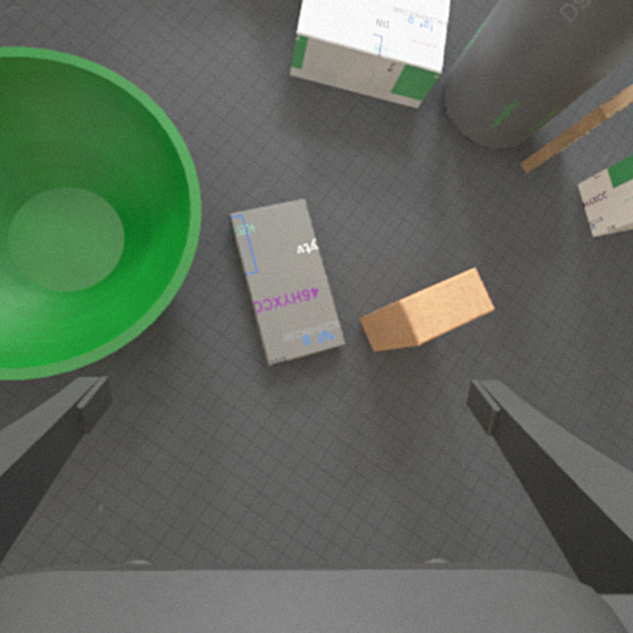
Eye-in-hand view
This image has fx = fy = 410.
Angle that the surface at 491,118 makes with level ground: 90°
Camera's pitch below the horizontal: 77°
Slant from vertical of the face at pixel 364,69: 0°
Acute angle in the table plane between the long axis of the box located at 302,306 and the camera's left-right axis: 74°
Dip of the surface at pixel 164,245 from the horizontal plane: 49°
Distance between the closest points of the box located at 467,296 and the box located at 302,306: 1.5 centimeters
